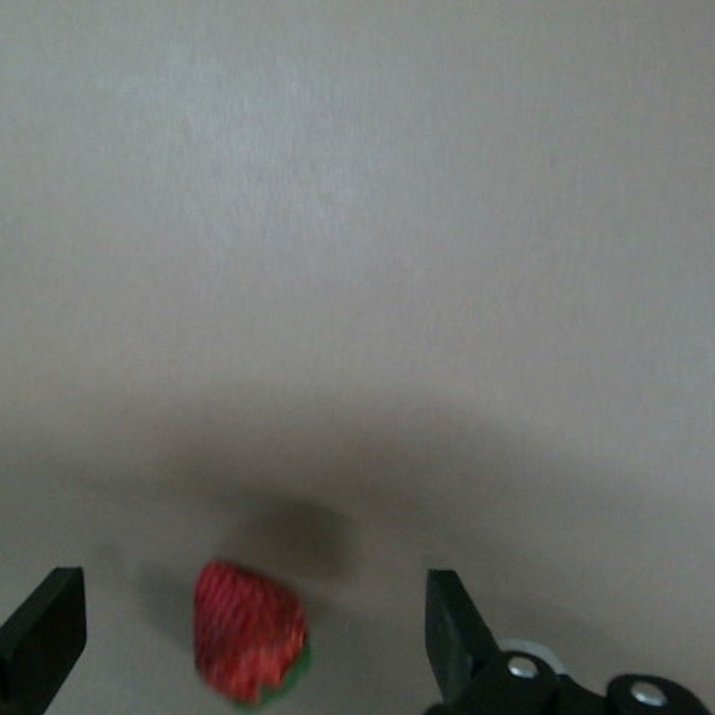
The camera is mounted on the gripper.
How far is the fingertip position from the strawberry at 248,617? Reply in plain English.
From the end effector fingertips to the strawberry at 248,617 it is 10 millimetres.

